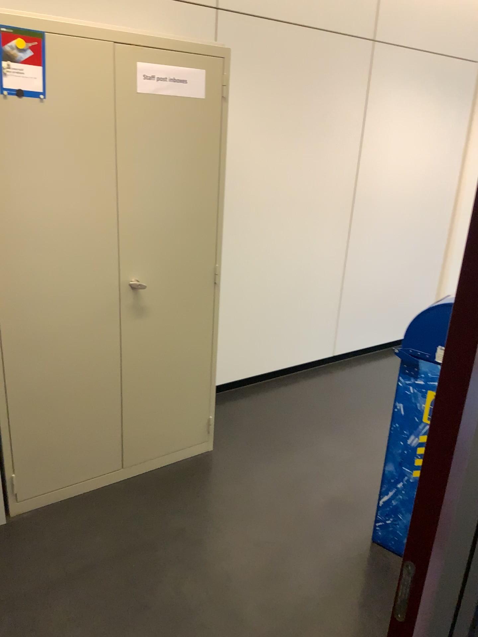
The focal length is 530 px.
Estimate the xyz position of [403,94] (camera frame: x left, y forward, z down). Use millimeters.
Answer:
(-1074, 3451, -1411)

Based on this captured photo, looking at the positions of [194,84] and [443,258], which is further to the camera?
[443,258]

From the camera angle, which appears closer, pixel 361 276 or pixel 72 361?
pixel 72 361

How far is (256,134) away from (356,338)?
5.71ft

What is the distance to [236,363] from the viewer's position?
3.33 meters

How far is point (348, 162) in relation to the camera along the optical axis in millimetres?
3369

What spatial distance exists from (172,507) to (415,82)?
301 centimetres

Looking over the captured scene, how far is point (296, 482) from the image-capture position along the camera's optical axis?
254cm

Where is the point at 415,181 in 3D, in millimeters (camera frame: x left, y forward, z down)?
(-1272, 3799, -930)

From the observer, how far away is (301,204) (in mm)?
3264

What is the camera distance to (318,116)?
10.3 feet

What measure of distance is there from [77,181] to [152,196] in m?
0.31

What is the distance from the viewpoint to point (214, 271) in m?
2.43

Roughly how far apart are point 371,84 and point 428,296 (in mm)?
1791

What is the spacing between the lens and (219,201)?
7.64 ft

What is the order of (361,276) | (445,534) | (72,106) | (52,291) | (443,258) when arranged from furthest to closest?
(443,258), (361,276), (52,291), (72,106), (445,534)

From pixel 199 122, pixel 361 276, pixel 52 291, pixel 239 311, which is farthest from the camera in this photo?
pixel 361 276

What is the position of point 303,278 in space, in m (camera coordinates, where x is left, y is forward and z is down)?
(-0.43, 3.46, -0.21)

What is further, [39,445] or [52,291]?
[39,445]

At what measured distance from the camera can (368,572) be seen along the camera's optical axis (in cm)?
204

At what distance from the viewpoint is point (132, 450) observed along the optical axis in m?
2.48

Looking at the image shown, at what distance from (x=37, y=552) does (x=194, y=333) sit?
3.58 ft

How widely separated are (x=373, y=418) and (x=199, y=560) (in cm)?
154
